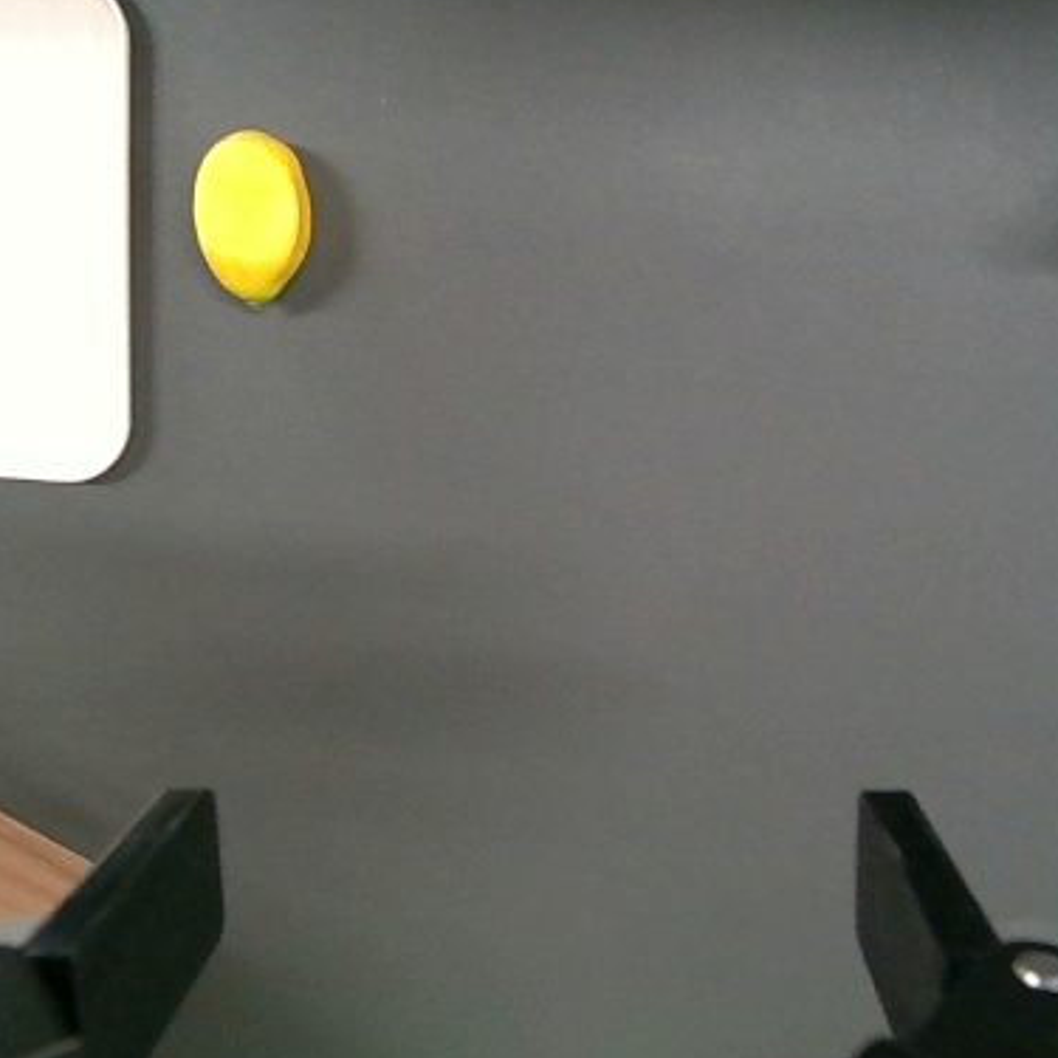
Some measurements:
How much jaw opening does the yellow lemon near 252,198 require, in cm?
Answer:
5.6 centimetres.
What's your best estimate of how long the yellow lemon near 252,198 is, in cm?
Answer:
8.8 centimetres.
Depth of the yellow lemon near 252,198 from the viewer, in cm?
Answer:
54.2 centimetres.
